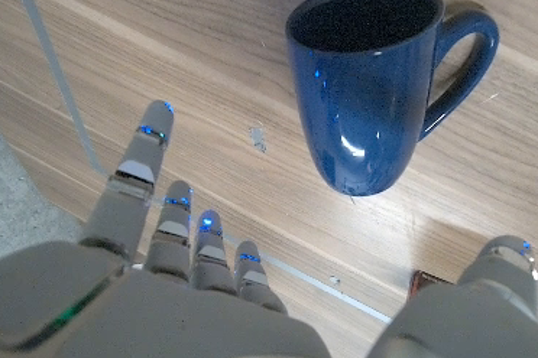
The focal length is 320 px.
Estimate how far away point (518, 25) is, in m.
0.18
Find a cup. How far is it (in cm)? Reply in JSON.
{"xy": [378, 77], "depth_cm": 15.8}
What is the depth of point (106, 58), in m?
0.34
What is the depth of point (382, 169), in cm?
20.6
